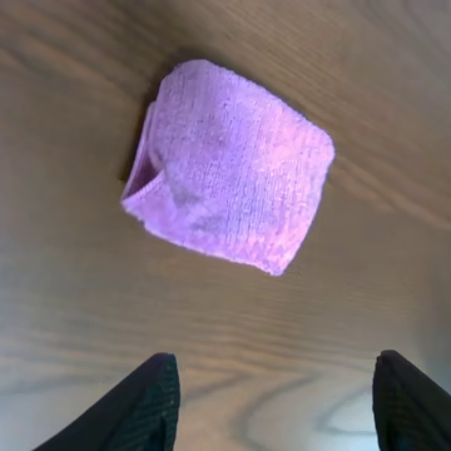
find the forward offset of the purple cloth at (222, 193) from the fingertips along the tool axis
Options: 9.0 centimetres | 19.4 centimetres | 4.2 centimetres
Answer:
19.4 centimetres
Determine the left-right offset of the purple cloth from the fingertips.
Options: right 3.3 centimetres | left 3.3 centimetres
Answer:
left 3.3 centimetres
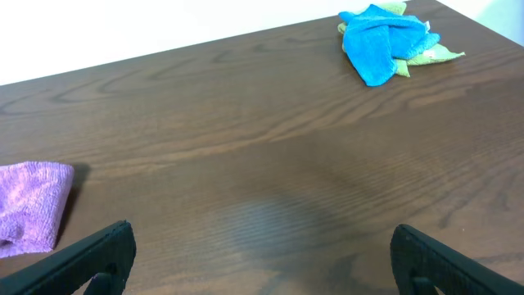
find the forward offset of the purple cloth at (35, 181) from the fingertips along the tool axis
Options: 20.8 centimetres | 39.4 centimetres | 74.6 centimetres | 11.0 centimetres
Answer:
20.8 centimetres
Determine the left-right offset of the purple cloth from the fingertips.
Options: left 28.3 centimetres | right 28.3 centimetres
Answer:
left 28.3 centimetres
